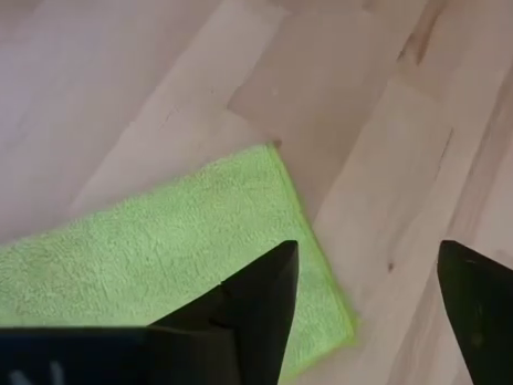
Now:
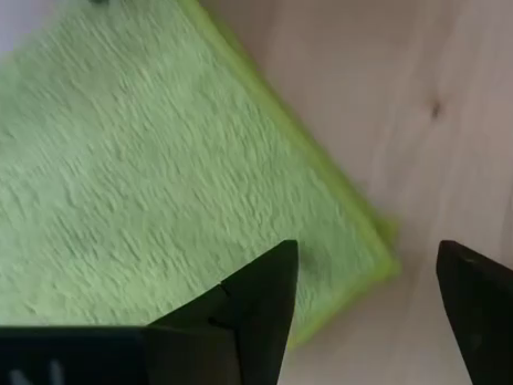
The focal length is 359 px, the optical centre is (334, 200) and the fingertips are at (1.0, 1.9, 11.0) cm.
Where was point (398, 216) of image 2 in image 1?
[362, 314]
